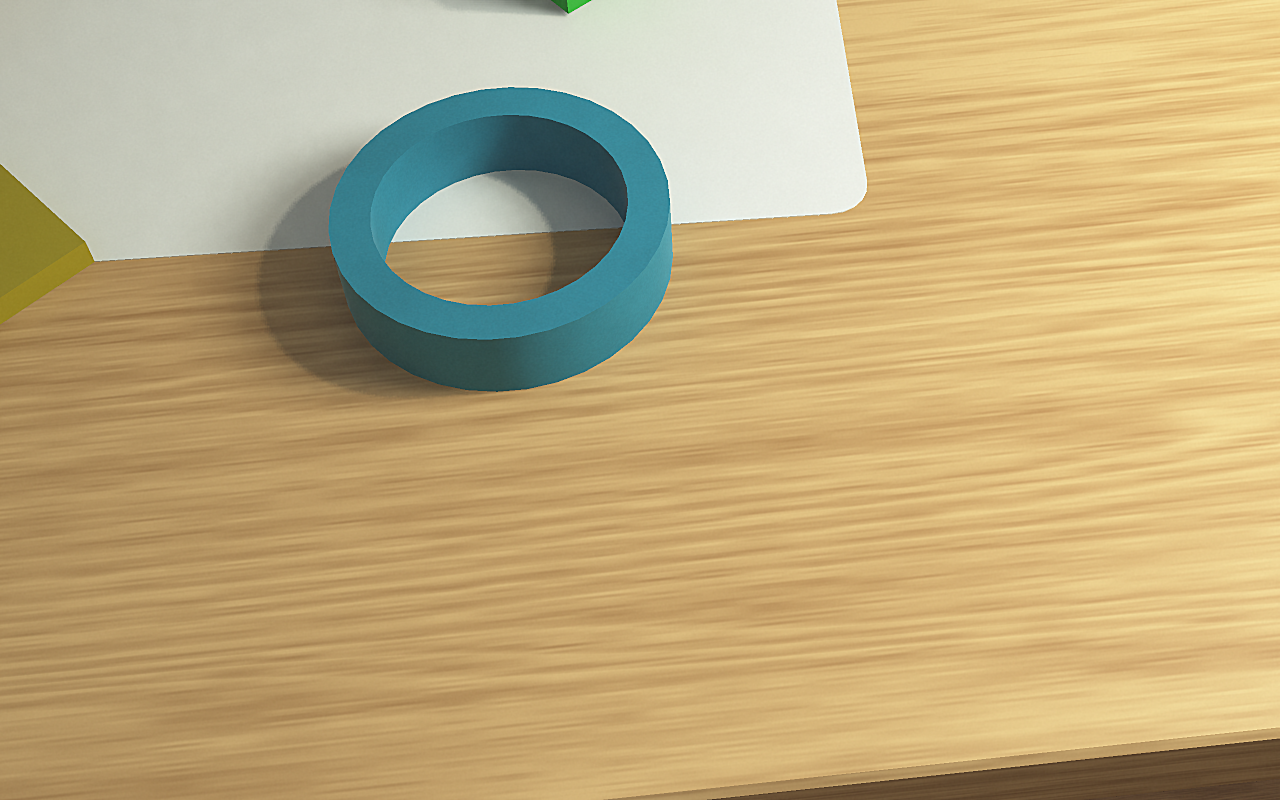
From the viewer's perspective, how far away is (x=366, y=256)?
0.482 m

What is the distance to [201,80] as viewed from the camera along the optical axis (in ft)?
1.856

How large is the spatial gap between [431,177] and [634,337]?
0.289 ft

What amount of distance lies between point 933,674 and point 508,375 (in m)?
0.145

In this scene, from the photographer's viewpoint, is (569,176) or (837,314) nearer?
(837,314)

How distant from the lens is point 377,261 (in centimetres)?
48.1

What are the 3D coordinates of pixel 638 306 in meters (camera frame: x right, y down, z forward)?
(0.000, -0.027, 0.482)

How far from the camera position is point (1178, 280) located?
49.3 cm

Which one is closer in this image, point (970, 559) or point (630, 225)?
point (970, 559)

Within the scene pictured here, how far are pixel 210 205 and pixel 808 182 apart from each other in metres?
0.189

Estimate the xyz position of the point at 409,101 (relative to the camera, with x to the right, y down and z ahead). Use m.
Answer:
(-0.076, -0.099, 0.554)

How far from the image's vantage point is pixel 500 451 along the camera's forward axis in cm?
46.9

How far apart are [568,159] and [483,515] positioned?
12.7 cm

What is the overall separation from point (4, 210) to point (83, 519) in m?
0.118

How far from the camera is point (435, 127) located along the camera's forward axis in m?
0.512

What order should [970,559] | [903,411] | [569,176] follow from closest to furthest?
[970,559]
[903,411]
[569,176]

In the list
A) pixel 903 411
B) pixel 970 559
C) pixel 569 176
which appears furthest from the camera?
pixel 569 176

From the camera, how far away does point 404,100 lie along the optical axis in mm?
555

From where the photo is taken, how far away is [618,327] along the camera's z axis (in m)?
0.479

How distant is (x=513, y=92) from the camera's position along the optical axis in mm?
520

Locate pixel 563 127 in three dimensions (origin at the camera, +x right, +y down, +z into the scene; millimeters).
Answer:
(-23, -83, 512)

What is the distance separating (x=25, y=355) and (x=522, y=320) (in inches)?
6.07
